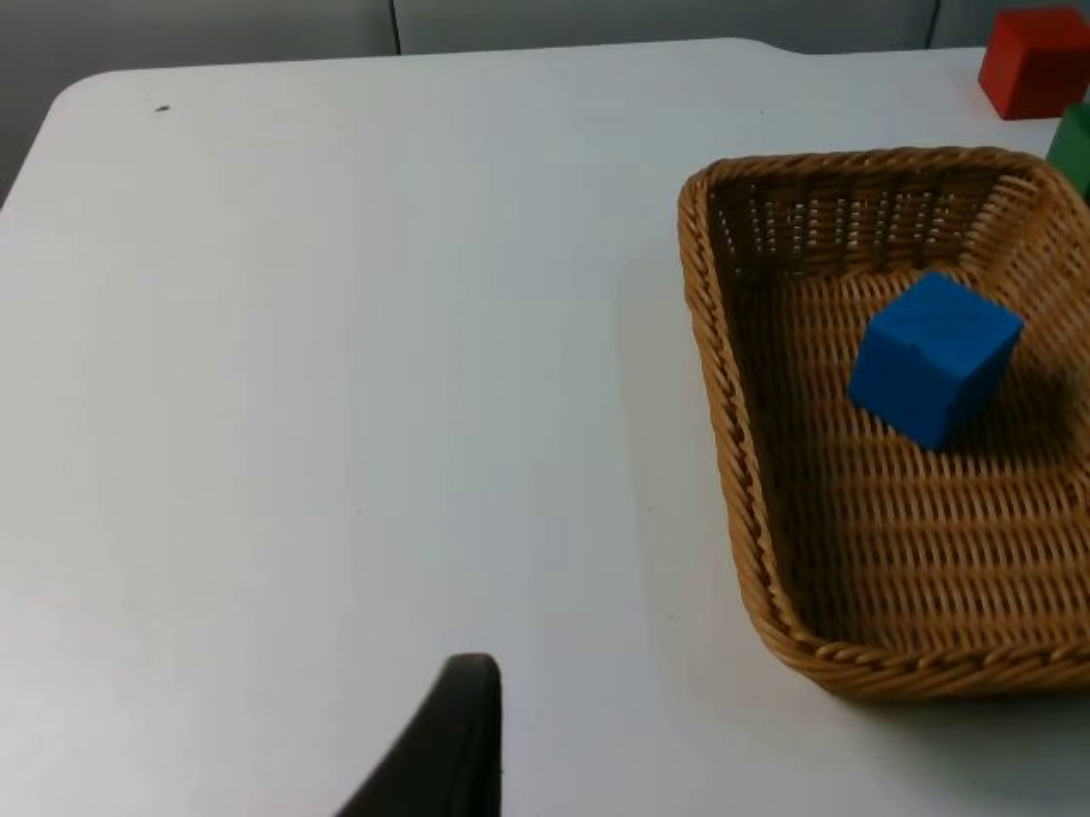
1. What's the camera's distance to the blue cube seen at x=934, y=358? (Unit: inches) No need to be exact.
18 inches
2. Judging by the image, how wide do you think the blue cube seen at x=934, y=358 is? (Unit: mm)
66 millimetres
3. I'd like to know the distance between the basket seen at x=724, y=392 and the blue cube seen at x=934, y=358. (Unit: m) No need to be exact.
0.09 metres
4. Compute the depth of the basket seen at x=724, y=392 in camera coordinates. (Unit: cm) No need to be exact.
45 centimetres
